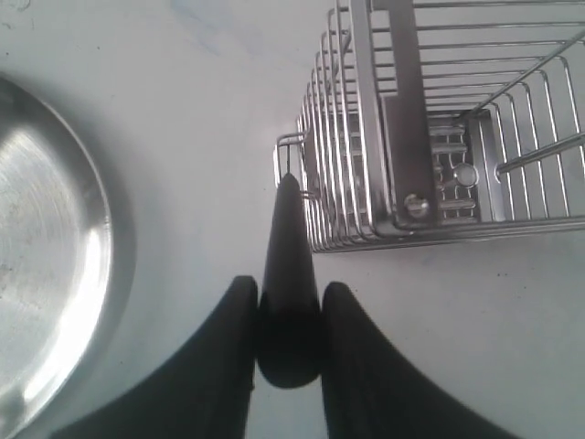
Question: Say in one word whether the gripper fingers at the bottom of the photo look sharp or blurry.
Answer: Blurry

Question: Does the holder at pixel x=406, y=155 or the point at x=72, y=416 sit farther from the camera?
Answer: point at x=72, y=416

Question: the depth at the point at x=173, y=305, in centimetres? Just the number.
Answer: 30.5

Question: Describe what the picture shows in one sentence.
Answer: A dark gripper holds a long dark object near a metal wire rack on a pale surface, with a round shiny metal dish or pan partly visible at the left.

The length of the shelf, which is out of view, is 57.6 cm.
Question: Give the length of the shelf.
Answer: 57.6 cm

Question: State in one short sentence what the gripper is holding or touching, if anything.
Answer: The gripper is holding a dark, elongated object.

